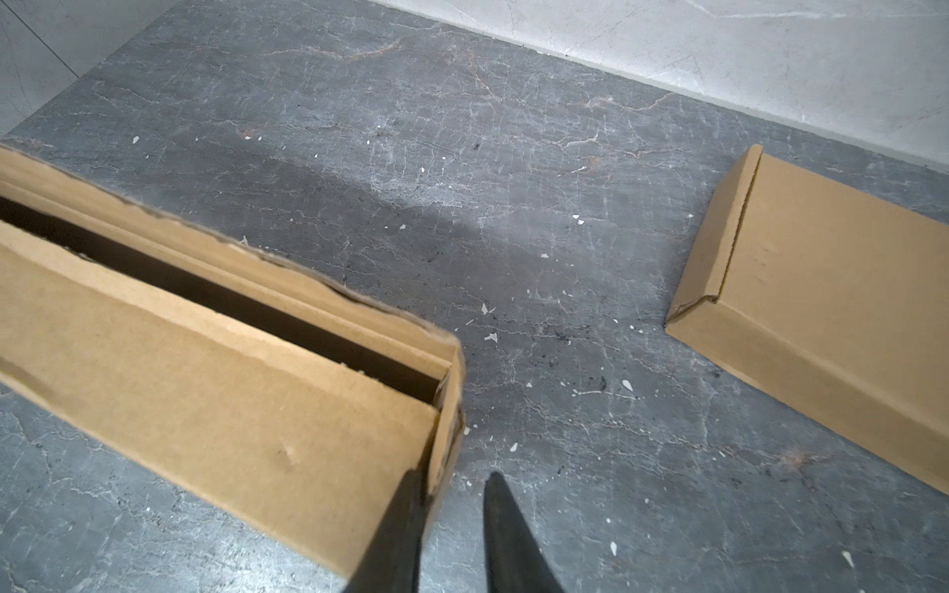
Query: What is the depth gap between the gripper fingertips and the box at pixel (812, 299), along the approach direction only?
Result: 14.1 cm
Query: Is the box at pixel (812, 299) on the left or right of the gripper as seen in the photo?
Result: right
